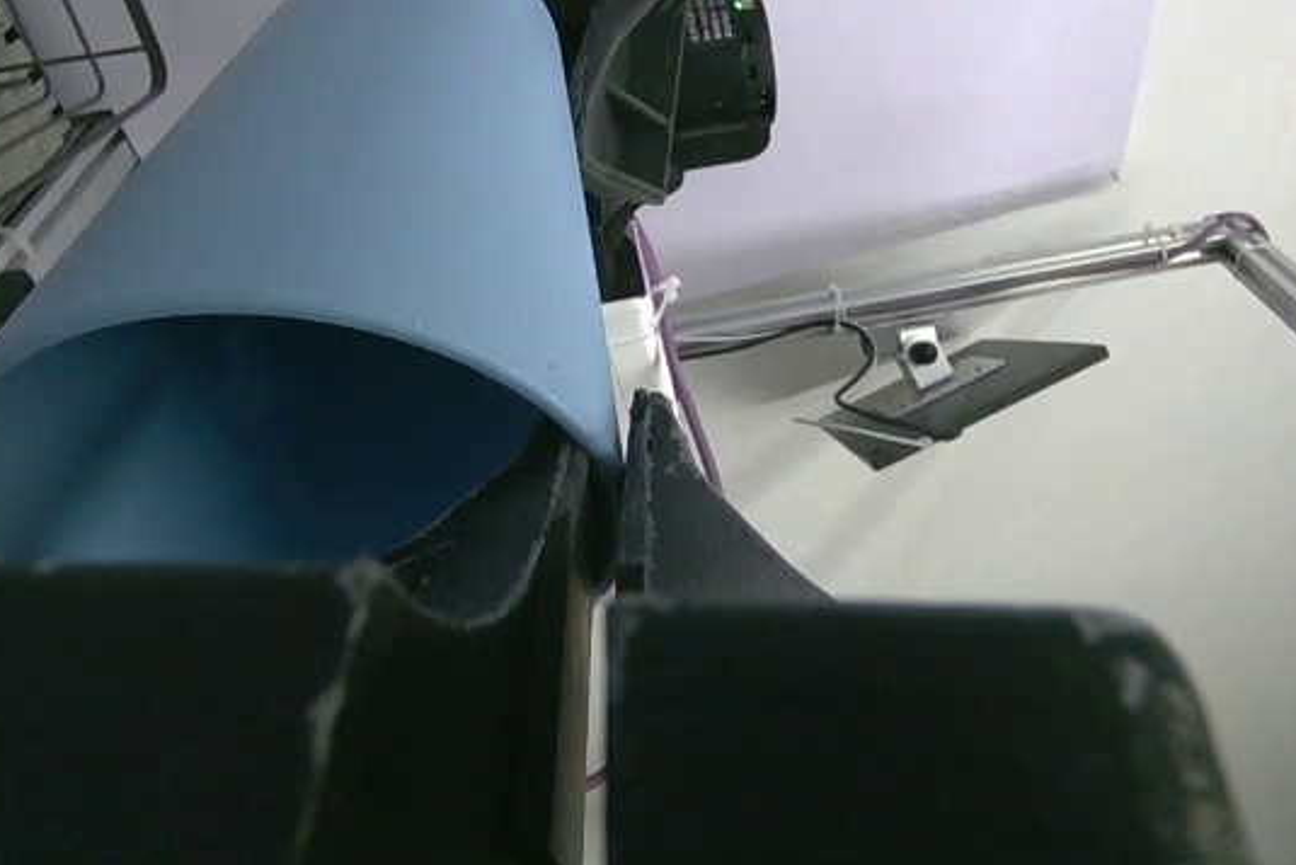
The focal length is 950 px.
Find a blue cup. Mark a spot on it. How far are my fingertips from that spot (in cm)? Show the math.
Where the fingertips would meet: pixel (622, 407), depth ≈ 14.9 cm
Blue cup: pixel (294, 359), depth ≈ 17.7 cm
Forward = object depth - fingertip depth = 17.7 - 14.9 = 2.8 cm
Right of the fingertips ≈ -6.3 cm
Down from the fingertips ≈ -0.5 cm
Total distance = √(forward² + right² + down²) = √(2.8² + (-6.3)² + (-0.5)²) = 6.9 cm
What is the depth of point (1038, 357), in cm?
81.5
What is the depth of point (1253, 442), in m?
1.22
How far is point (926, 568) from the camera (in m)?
1.24
